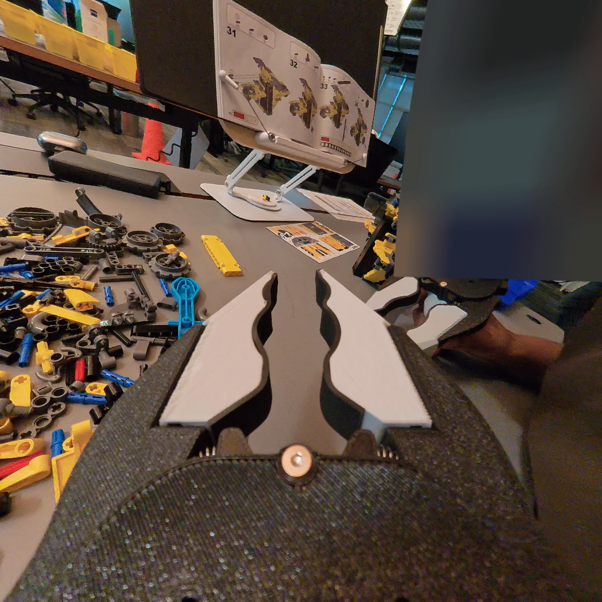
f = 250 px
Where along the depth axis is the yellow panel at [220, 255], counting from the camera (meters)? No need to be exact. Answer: Maybe 0.32 meters.
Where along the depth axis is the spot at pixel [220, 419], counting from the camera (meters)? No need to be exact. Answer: Maybe 0.06 meters.
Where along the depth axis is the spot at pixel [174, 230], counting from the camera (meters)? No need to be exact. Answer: Maybe 0.32 meters.
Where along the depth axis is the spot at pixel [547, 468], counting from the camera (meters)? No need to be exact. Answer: Maybe 0.22 meters.
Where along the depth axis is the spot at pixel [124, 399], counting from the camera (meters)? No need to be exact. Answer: Maybe 0.07 meters.
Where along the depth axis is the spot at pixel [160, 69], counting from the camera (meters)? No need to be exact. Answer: Maybe 0.28 meters.
